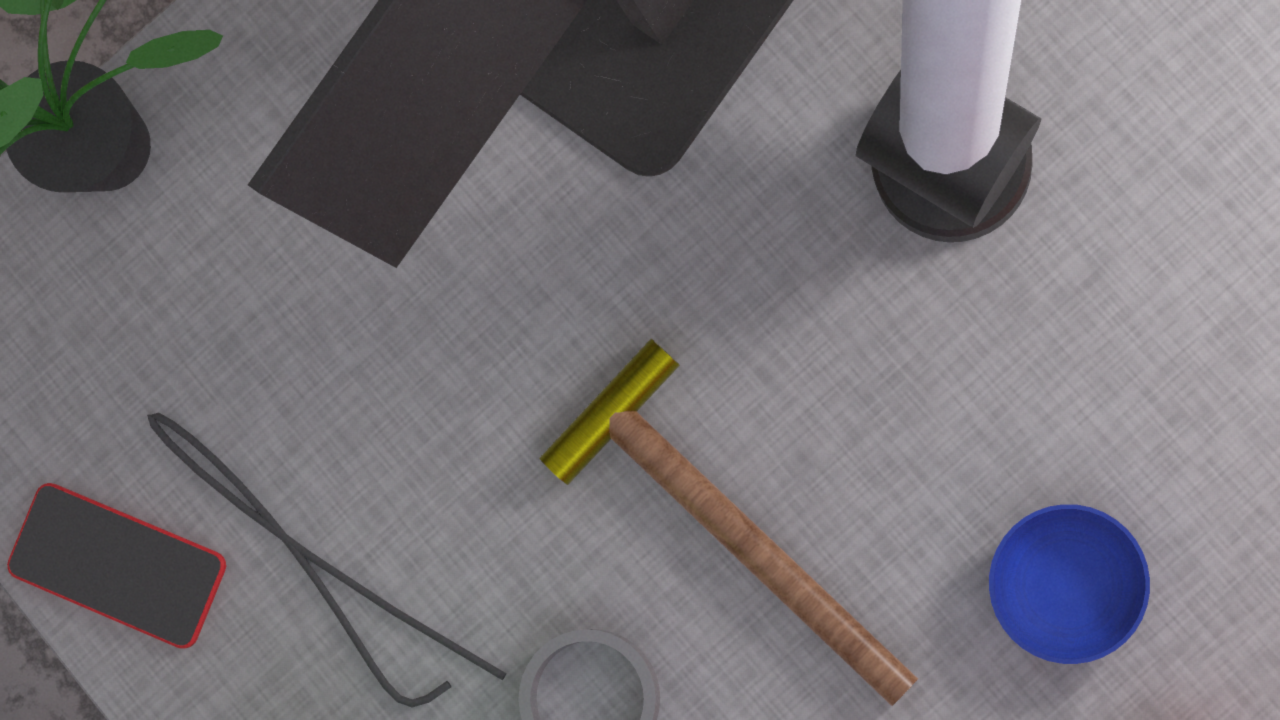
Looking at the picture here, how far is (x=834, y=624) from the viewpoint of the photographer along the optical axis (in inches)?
68.88

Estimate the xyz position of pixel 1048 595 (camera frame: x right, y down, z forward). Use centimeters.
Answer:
(26.7, 15.4, 175.3)

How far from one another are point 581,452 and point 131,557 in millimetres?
323

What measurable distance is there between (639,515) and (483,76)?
349 millimetres

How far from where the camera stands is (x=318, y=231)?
184.9 centimetres

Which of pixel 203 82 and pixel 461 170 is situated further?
pixel 203 82

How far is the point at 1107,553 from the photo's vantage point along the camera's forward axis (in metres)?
1.747

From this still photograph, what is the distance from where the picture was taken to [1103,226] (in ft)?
5.820

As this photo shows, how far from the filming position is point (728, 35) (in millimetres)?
1811

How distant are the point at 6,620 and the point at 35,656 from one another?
4.6 centimetres

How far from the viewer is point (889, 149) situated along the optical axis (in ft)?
5.462

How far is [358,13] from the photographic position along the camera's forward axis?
1.860 meters

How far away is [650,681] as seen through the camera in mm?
1764

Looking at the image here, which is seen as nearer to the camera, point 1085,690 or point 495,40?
point 495,40

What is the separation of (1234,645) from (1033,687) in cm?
13.2

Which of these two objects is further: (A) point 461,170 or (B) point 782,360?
(B) point 782,360

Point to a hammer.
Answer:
[716, 513]

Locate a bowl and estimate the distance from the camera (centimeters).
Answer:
(1069, 584), 175.2 centimeters

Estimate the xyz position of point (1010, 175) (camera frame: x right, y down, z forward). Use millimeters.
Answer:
(236, -117, 1707)
